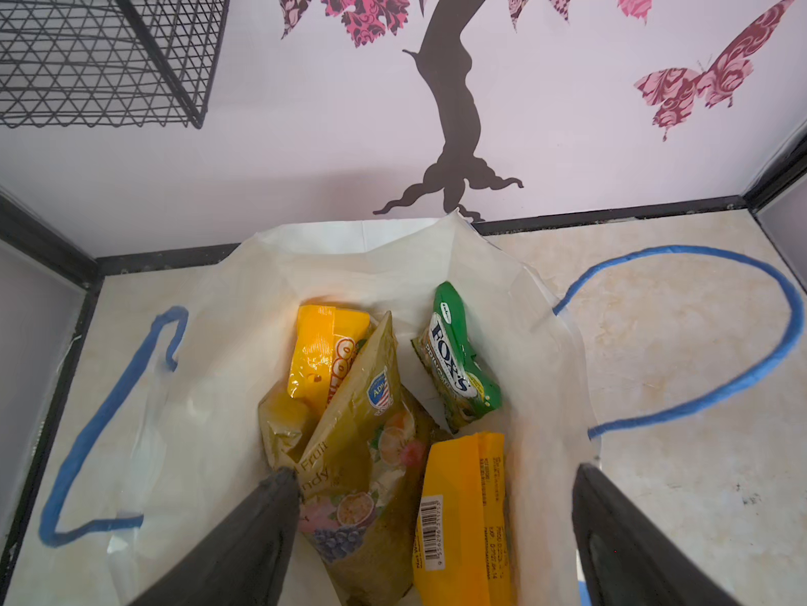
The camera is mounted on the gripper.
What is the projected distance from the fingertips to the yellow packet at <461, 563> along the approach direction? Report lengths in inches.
3.2 inches
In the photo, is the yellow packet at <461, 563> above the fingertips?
No
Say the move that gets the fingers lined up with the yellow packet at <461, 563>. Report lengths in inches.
Right by 0.9 inches, then down by 7.7 inches
